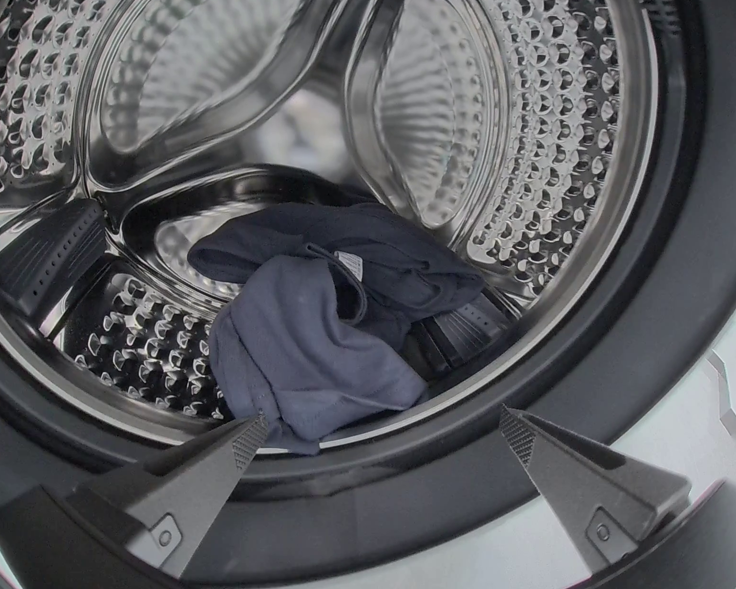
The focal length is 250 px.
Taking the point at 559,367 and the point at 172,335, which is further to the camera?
the point at 172,335

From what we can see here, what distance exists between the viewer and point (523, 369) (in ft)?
0.431

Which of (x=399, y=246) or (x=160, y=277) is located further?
(x=160, y=277)

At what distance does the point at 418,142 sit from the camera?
25.1 centimetres

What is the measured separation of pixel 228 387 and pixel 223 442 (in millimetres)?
51

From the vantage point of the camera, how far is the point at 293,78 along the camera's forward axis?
162 mm

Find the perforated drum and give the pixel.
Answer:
[532, 69]

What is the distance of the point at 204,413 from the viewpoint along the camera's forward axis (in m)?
0.205

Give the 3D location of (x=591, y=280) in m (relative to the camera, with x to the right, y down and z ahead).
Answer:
(0.128, -0.008, 0.110)

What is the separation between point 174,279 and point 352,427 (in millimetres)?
289

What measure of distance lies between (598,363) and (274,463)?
180 millimetres

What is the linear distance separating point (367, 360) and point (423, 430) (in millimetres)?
55

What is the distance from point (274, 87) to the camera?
0.163 meters

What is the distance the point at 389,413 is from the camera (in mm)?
147

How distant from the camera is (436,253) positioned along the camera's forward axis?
0.710ft

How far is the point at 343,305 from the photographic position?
16.5cm

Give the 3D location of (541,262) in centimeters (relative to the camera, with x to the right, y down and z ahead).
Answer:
(18.9, -3.5, 23.4)

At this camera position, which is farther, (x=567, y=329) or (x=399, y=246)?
(x=399, y=246)
